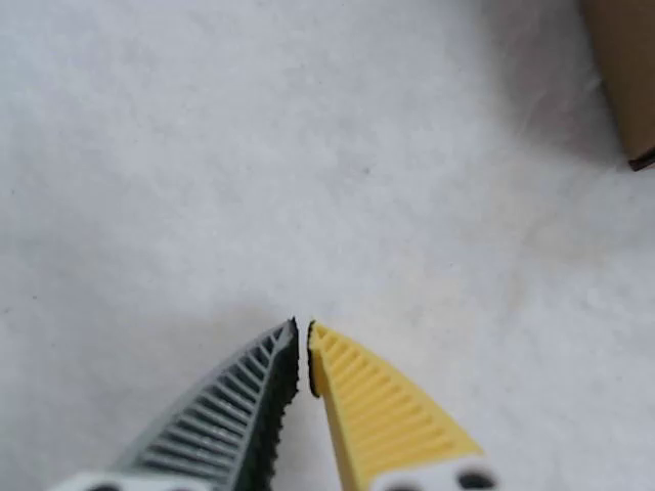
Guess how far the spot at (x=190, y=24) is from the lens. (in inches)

7.0 inches.

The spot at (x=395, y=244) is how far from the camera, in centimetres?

15.7 centimetres.

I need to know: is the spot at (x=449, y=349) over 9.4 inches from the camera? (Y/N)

N.

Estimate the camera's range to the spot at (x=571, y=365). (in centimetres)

14.8 centimetres.

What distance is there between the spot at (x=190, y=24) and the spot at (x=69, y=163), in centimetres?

6.9 centimetres.

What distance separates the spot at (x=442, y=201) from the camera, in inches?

6.2 inches.

